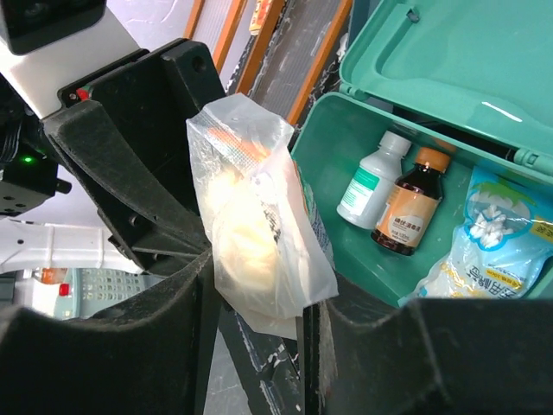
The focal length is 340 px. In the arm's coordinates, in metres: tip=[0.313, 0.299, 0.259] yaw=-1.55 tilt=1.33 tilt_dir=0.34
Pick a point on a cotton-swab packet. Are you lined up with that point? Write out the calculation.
Cotton-swab packet: pixel (485, 251)
Going straight down, the gripper lands at: (460, 276)
Gap right in the picture ≈ 0.022 m
Gap up in the picture ≈ 0.018 m
Picture right, in the arm's axes = (cos(yaw), sin(yaw)) = (cos(-1.55), sin(-1.55)) = (0.021, -1.000)
Picture up, in the arm's axes = (-sin(yaw), cos(yaw)) = (1.000, 0.021)
Move = gap right * picture right + gap up * picture up = 0.022 * (0.021, -1.000) + 0.018 * (1.000, 0.021) = (0.018, -0.022) m
New position = tip + move = (0.313, 0.299) + (0.018, -0.022) = (0.331, 0.277) m
Length of the move = sqrt(0.018^2 + (-0.022)^2) = 0.028 m
Lined up (within 0.02 m)? 0.028 >= 0.02, so no
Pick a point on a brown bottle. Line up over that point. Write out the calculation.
Brown bottle: pixel (408, 212)
Going straight down, the gripper lands at: (460, 276)
Gap right in the picture ≈ -0.030 m
Gap up in the picture ≈ 0.059 m
Picture right, in the arm's axes = (cos(yaw), sin(yaw)) = (cos(-1.55), sin(-1.55)) = (0.021, -1.000)
Picture up, in the arm's axes = (-sin(yaw), cos(yaw)) = (1.000, 0.021)
Move = gap right * picture right + gap up * picture up = -0.030 * (0.021, -1.000) + 0.059 * (1.000, 0.021) = (0.058, 0.031) m
New position = tip + move = (0.313, 0.299) + (0.058, 0.031) = (0.371, 0.330) m
Length of the move = sqrt(0.058^2 + 0.031^2) = 0.066 m
Lined up before moving (within 0.02 m)? 0.066 >= 0.02, so no
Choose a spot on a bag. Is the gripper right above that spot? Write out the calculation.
Bag: pixel (255, 242)
Going straight down, the gripper lands at: (460, 276)
Gap right in the picture ≈ 0.037 m, after correcting for the viewing angle (in raw pixels, the point is left of the landing spot)
Gap up in the picture ≈ -0.007 m, after correcting for the viewing angle (in raw pixels, the point is above the landing spot)
Picture right, in the arm's axes = (cos(yaw), sin(yaw)) = (cos(-1.55), sin(-1.55)) = (0.021, -1.000)
Picture up, in the arm's axes = (-sin(yaw), cos(yaw)) = (1.000, 0.021)
Move = gap right * picture right + gap up * picture up = 0.037 * (0.021, -1.000) + (-0.007) * (1.000, 0.021) = (-0.006, -0.037) m
New position = tip + move = (0.313, 0.299) + (-0.006, -0.037) = (0.307, 0.262) m
Length of the move = sqrt((-0.006)^2 + (-0.037)^2) = 0.037 m
Lined up (within 0.02 m)? 0.037 >= 0.02, so no
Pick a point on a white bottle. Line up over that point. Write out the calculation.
White bottle: pixel (371, 190)
Going straight down, the gripper lands at: (460, 276)
Gap right in the picture ≈ -0.065 m
Gap up in the picture ≈ 0.089 m
Picture right, in the arm's axes = (cos(yaw), sin(yaw)) = (cos(-1.55), sin(-1.55)) = (0.021, -1.000)
Picture up, in the arm's axes = (-sin(yaw), cos(yaw)) = (1.000, 0.021)
Move = gap right * picture right + gap up * picture up = -0.065 * (0.021, -1.000) + 0.089 * (1.000, 0.021) = (0.088, 0.067) m
New position = tip + move = (0.313, 0.299) + (0.088, 0.067) = (0.401, 0.366) m
Length of the move = sqrt(0.088^2 + 0.067^2) = 0.111 m
Lined up before moving (within 0.02 m)? 0.111 >= 0.02, so no
